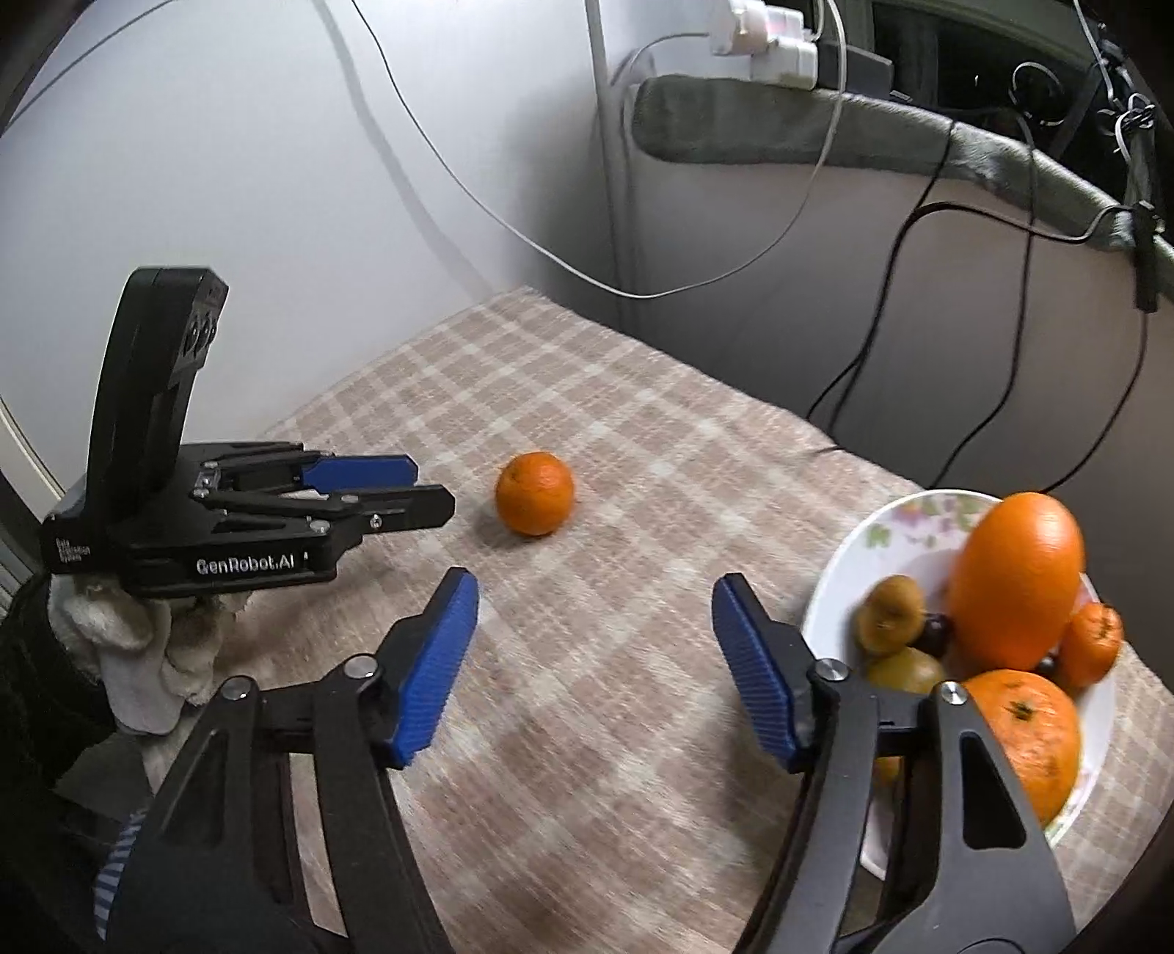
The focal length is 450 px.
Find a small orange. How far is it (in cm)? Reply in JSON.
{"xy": [536, 485], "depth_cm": 20.2}
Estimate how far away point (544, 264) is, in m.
0.432
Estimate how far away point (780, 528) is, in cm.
20.2
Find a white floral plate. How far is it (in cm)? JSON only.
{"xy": [915, 538], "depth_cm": 15.9}
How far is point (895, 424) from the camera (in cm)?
32.1
